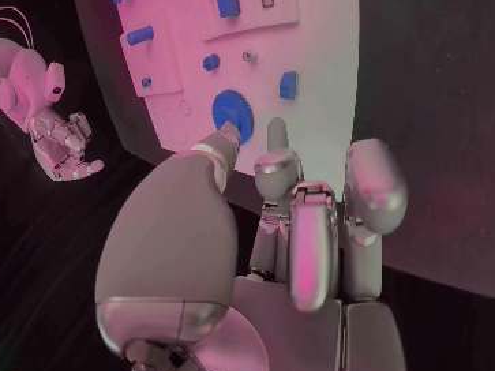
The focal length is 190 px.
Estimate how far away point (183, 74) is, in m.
0.265
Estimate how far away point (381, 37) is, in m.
0.118
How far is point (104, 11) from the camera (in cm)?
30.9
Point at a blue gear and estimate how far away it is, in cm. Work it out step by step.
Pixel: (232, 107)
Opposite edges: (214, 102), (253, 127)
Span in pixels = √((253 - 214)² + (127 - 102)²) = 46 px
Actual span ≈ 5.9 cm
Depth = focal length · actual span / span in pixels = 190 · 5.9 / 46 = 24.4 cm
